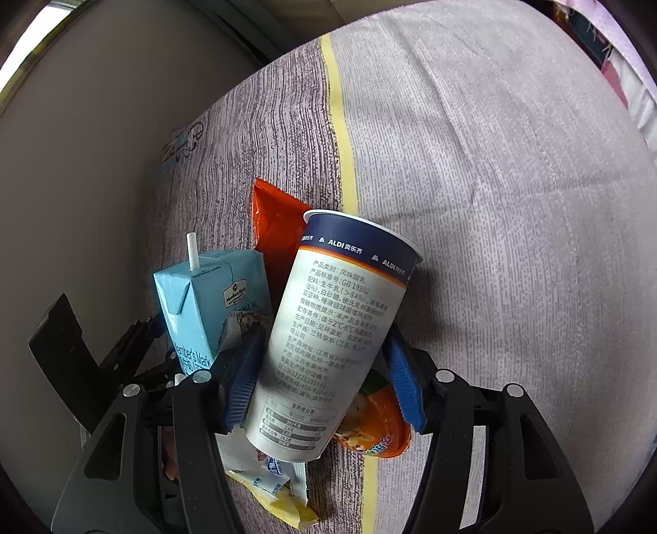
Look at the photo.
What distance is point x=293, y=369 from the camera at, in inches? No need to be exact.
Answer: 4 in
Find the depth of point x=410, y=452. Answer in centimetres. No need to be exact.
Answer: 12 cm
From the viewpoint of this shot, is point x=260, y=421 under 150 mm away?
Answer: yes
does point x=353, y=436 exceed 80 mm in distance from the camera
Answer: yes
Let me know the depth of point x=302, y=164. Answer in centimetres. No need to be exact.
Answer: 17 cm
